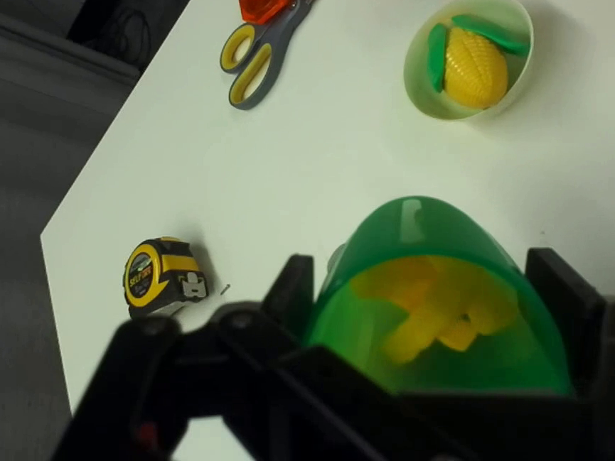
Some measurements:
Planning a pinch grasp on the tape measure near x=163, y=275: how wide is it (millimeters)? The real width of the tape measure near x=163, y=275 is roughly 74 mm.
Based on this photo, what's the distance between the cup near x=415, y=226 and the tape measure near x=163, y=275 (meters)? The vector from the cup near x=415, y=226 to the tape measure near x=163, y=275 has a length of 0.344 m.
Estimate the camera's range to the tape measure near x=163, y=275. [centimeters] From the viewpoint of this photo, the tape measure near x=163, y=275 is 45.4 cm away.
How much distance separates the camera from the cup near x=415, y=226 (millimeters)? The cup near x=415, y=226 has a depth from the camera of 155 mm.
